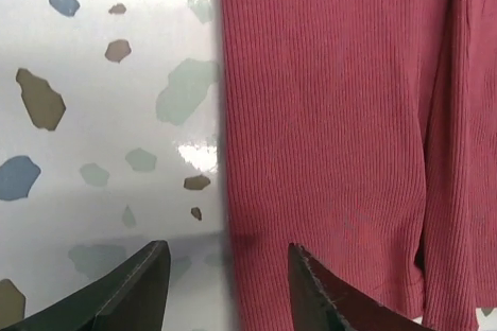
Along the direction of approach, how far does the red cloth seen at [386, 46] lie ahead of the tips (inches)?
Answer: 2.9in
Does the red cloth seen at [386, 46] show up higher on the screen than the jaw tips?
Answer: yes
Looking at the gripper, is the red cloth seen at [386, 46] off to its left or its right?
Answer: right
